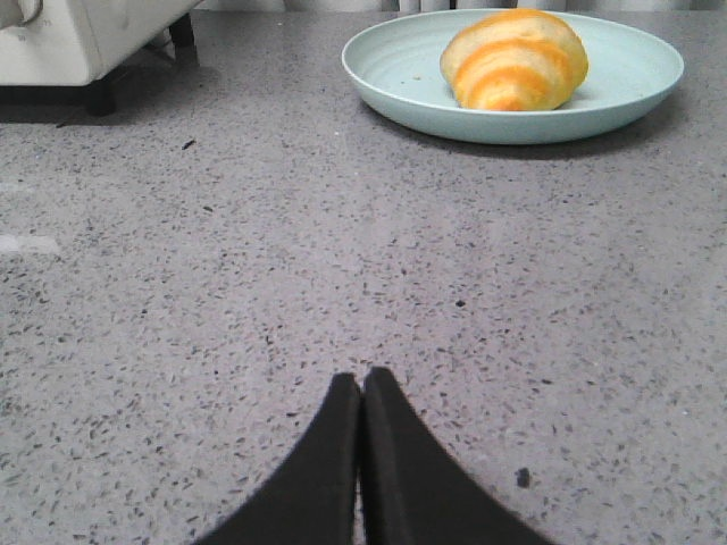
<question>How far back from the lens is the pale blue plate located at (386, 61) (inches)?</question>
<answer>roughly 15.6 in</answer>
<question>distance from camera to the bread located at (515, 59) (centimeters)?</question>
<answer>roughly 30.1 cm</answer>
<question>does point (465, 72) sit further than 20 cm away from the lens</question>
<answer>yes</answer>
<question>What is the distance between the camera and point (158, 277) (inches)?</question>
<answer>roughly 8.7 in</answer>
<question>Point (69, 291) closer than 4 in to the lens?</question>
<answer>no</answer>
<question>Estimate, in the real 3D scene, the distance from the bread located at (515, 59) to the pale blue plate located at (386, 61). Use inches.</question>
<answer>roughly 4.8 in</answer>
